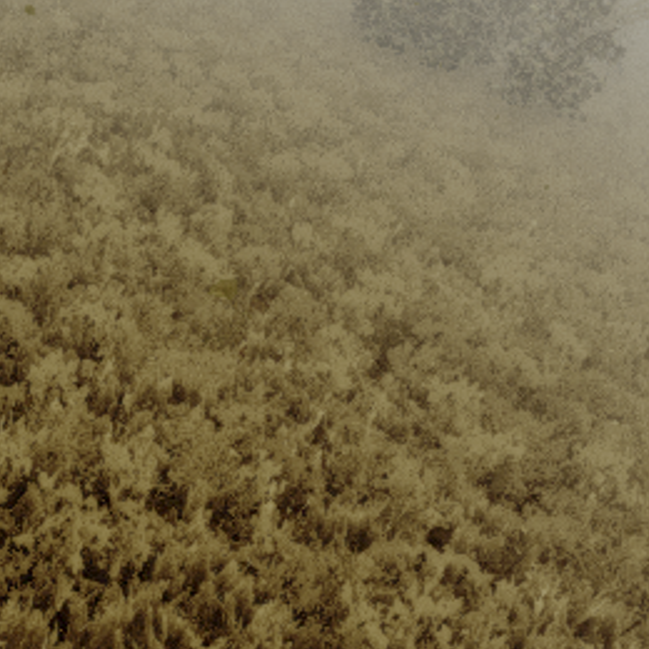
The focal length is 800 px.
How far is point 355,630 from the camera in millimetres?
5257

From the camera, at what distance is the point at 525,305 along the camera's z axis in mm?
9986

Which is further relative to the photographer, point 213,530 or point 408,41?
point 408,41

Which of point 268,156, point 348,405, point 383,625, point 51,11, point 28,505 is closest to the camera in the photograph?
point 28,505

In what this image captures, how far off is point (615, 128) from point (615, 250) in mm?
7951

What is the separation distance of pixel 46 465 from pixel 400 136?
35.2 ft

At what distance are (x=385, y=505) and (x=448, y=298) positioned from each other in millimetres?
3326

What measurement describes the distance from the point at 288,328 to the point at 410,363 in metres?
1.17

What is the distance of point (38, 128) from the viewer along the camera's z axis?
953cm

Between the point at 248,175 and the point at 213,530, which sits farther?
the point at 248,175

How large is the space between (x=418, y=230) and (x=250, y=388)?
498 cm

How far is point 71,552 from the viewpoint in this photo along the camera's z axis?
194 inches

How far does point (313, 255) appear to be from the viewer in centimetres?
918

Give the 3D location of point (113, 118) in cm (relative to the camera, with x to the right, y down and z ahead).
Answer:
(-293, -286, 1059)

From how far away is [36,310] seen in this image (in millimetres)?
6738

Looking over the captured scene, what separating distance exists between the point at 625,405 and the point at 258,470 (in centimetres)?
453

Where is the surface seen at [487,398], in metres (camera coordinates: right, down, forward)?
(1.42, 0.59, 8.04)

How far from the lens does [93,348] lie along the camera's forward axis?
6994 mm

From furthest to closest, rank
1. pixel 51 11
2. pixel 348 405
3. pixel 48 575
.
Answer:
pixel 51 11 > pixel 348 405 > pixel 48 575

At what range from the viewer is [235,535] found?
6083 millimetres

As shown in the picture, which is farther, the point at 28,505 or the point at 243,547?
the point at 243,547

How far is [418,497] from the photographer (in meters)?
6.37

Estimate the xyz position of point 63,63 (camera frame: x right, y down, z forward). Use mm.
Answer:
(-3973, -3981, 11358)
